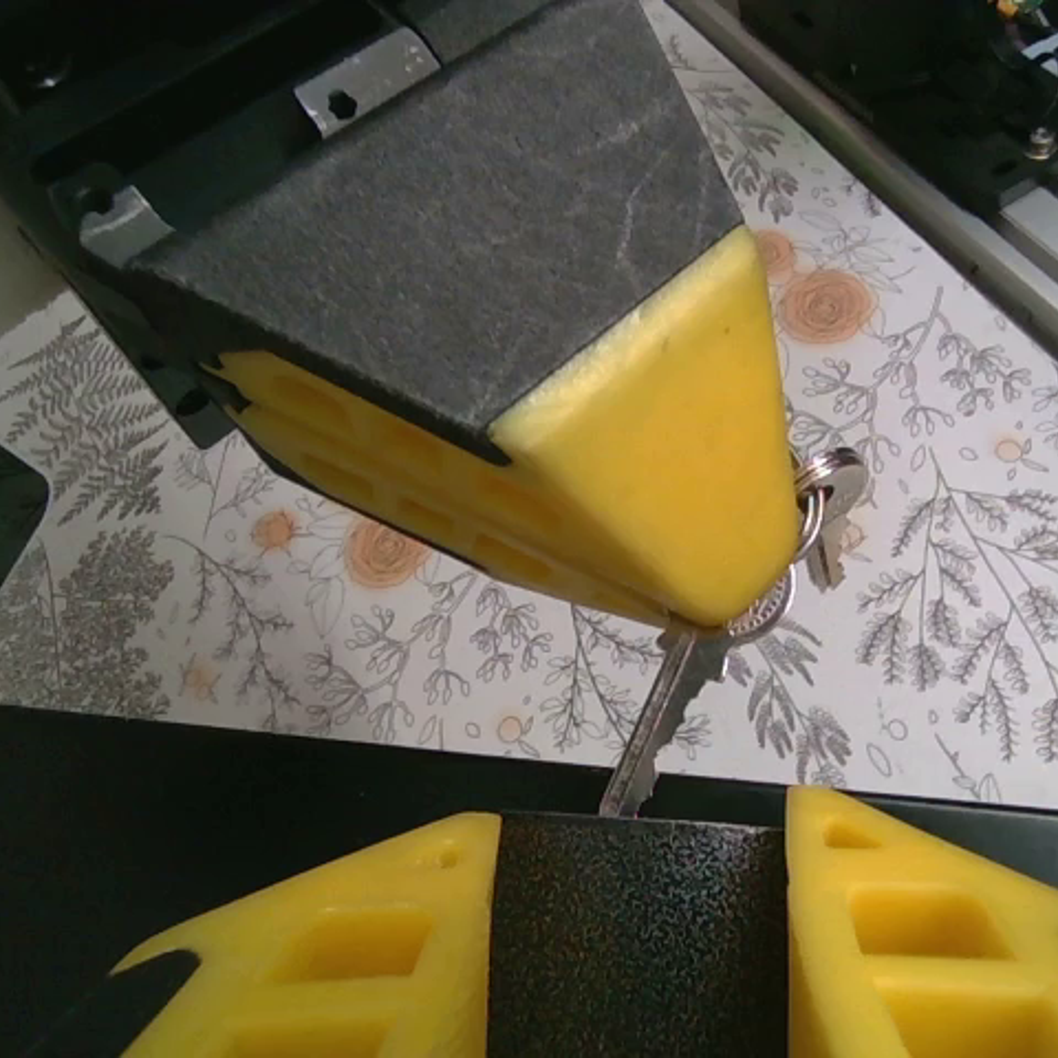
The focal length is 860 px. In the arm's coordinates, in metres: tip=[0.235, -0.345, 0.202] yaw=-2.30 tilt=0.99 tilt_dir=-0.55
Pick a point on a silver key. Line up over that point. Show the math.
Silver key: at (693, 651)
Where the gripper would land: (632, 844)
Offset right in the image ≈ 0.008 m
Offset up in the image ≈ 0.021 m
Image right, in the arm's axes = (cos(yaw), sin(yaw)) = (cos(-2.30), sin(-2.30)) = (-0.666, -0.746)
Image up, in the arm's axes = (-sin(yaw), cos(yaw)) = (0.746, -0.666)
Move = offset right · image right + offset up · image up = 0.008 · (-0.666, -0.746) + 0.021 · (0.746, -0.666) = (0.010, -0.020) m
Goal = tip + move = (0.235, -0.345) + (0.010, -0.020) = (0.245, -0.365) m
Distance to move = √(0.010² + (-0.020)²) = 0.022 m
Lined up to begin with (within 0.02 m)? 0.022 ≥ 0.02, so no
